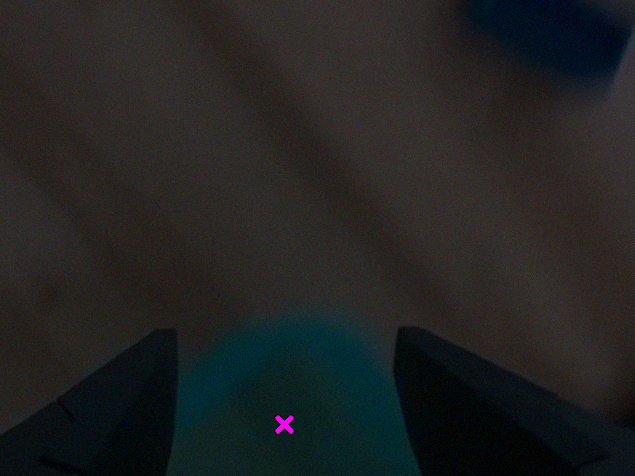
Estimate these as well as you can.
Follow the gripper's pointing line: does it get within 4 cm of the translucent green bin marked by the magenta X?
no
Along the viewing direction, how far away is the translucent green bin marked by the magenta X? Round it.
23 cm
